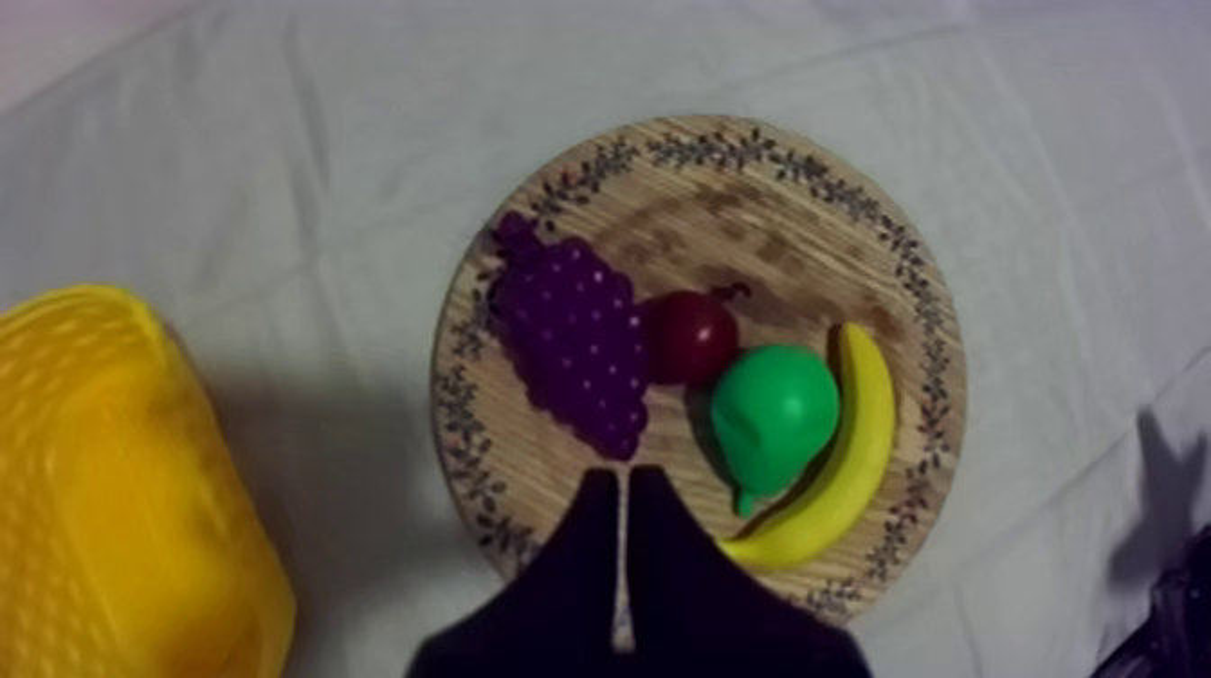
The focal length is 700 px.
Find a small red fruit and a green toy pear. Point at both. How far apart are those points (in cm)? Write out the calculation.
Small red fruit: pixel (689, 338), depth ≈ 35.8 cm
Green toy pear: pixel (775, 415), depth ≈ 34.2 cm
Offset across the image ≈ 5.7 cm
Depth offset = 35.8 - 34.2 = 1.6 cm
Total distance = √(offset across the image² + depth offset²) = √(5.7² + 1.6²) = 5.9 cm
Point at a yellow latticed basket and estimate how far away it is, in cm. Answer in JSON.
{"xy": [107, 487], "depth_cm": 34.2}
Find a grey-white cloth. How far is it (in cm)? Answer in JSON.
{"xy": [271, 145], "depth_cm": 38.5}
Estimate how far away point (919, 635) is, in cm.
39.7
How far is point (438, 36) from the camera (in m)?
0.408
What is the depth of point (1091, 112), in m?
0.480
